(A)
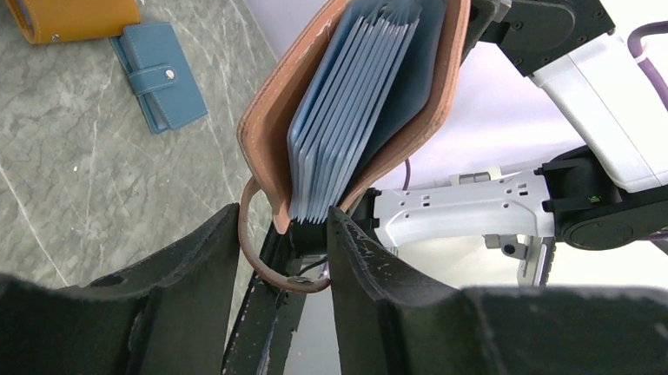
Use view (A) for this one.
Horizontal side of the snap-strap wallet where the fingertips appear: right
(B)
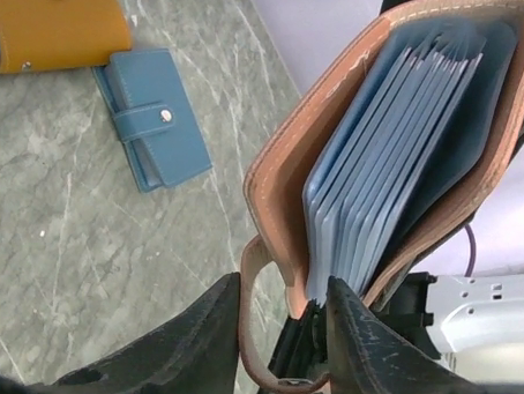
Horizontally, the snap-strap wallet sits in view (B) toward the left.
